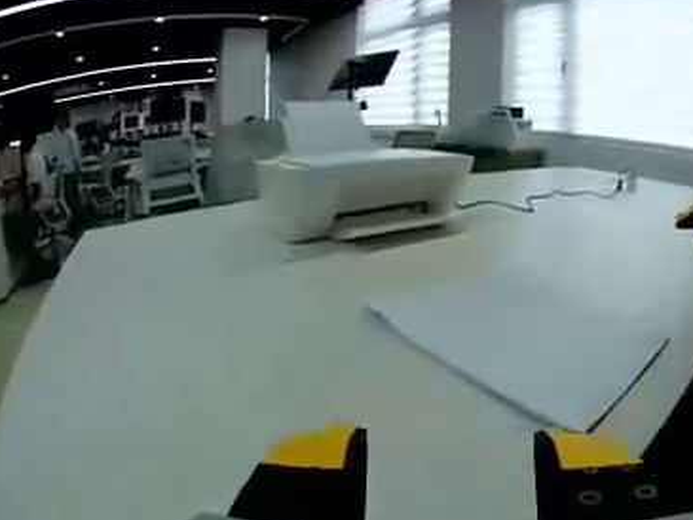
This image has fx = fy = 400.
Who is nearer to the camera, point [293, 340] or point [602, 135]? Return JSON.
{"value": "point [293, 340]"}
What depth would a depth sensor at the camera report for point [665, 169] (centimeters)? Return JSON.
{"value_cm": 185}
Please identify which of point [118, 76] and point [540, 93] is nearest the camera. Return JSON.
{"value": "point [540, 93]"}
Guess how far point [124, 374] is from the lens. Report lengths in centimeters. Return JSON.
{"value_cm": 36}
Quick sanity check: point [259, 8] more than 330 cm out from the camera? Return JSON.
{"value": true}
